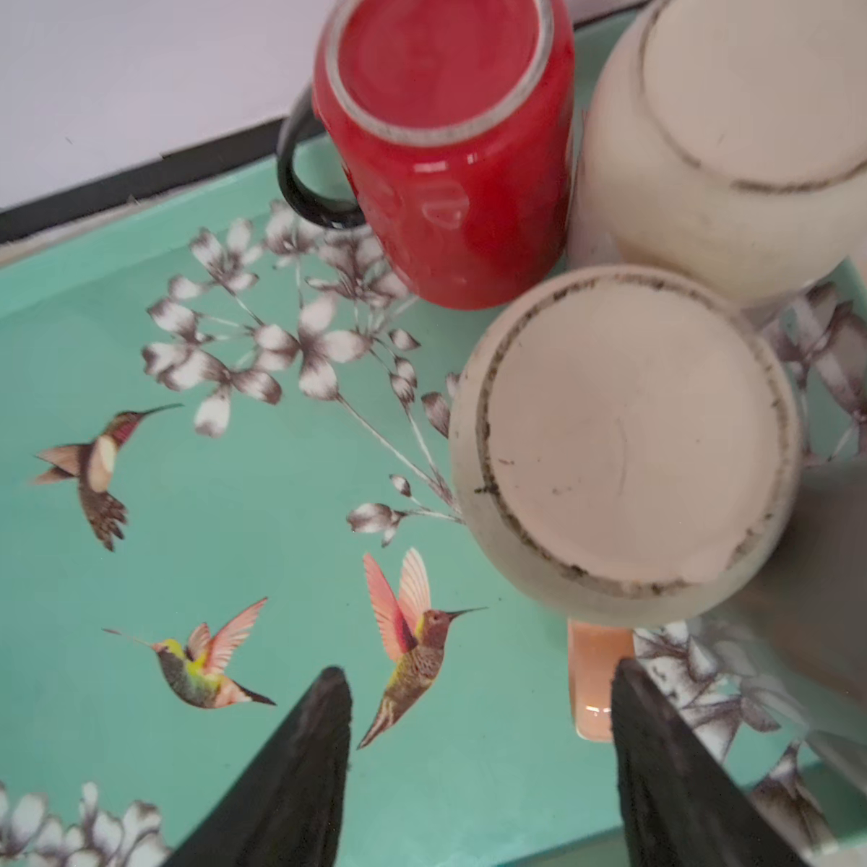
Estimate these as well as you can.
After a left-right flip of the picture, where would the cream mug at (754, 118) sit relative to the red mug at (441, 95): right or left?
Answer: left
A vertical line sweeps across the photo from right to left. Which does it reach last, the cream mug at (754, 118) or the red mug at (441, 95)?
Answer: the red mug
